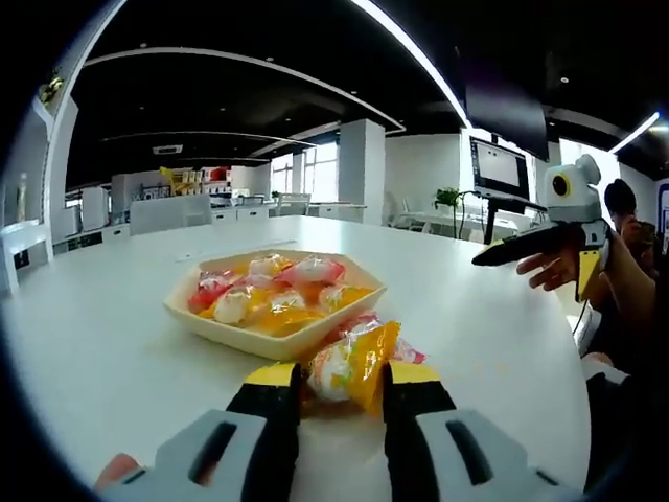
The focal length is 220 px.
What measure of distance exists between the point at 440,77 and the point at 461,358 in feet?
10.182

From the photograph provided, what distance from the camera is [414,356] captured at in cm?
12.6

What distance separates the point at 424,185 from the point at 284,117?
328.2 cm

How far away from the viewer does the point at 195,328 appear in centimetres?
13.6

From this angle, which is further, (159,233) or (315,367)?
(159,233)

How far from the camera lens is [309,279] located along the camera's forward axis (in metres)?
0.210

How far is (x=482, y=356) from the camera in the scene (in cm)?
13.5

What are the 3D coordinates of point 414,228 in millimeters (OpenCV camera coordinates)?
(829, -297, 2395)

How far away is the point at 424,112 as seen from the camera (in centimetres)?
340.9

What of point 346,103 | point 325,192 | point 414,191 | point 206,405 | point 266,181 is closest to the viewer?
point 206,405

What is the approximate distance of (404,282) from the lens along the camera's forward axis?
0.291 meters

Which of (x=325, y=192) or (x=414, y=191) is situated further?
(x=325, y=192)

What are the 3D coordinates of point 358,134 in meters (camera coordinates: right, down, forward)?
(0.327, -2.361, 3.867)

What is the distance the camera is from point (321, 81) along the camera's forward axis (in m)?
2.449

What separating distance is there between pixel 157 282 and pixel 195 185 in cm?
747.8

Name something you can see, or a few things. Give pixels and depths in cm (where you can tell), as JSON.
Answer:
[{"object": "pink-wrapped marshmallow", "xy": [401, 350], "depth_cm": 12.4}, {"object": "orange-wrapped marshmallow", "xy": [351, 363], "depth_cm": 9.3}, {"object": "beige hexagonal bowl", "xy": [205, 314]}]

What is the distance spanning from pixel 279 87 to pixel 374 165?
2323 mm

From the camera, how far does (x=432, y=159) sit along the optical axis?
13.654 ft
